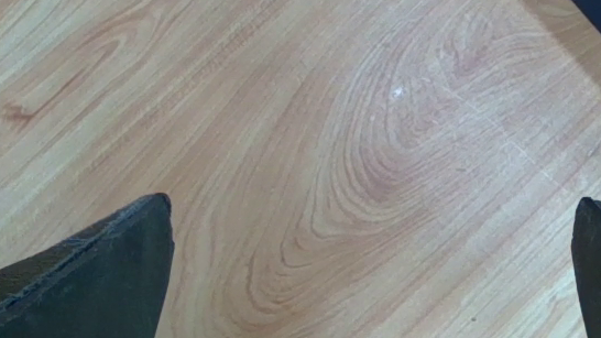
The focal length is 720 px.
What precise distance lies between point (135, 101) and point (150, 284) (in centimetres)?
10.6

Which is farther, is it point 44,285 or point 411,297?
point 411,297

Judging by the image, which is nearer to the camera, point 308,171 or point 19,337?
point 19,337

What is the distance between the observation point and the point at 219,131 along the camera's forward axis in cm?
23.5

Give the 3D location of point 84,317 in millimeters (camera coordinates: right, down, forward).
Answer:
(-31, 21, 108)

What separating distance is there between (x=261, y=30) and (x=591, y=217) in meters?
0.14

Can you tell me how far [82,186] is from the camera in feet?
0.76

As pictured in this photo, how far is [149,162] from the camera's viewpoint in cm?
23.3

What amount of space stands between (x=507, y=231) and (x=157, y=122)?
0.406 ft

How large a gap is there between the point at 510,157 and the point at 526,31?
46mm

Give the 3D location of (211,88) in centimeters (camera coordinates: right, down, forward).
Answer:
(-2.8, -2.6, 23.5)

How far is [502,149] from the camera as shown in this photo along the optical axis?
0.805 ft

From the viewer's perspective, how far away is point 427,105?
24.2 cm

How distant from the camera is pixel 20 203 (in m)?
0.23

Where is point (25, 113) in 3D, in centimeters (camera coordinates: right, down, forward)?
(-8.4, -1.7, 22.9)

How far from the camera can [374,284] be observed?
0.24 meters

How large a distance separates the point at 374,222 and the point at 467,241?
0.110 ft

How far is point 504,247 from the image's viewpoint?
24.6 cm

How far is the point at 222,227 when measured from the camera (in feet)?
0.77
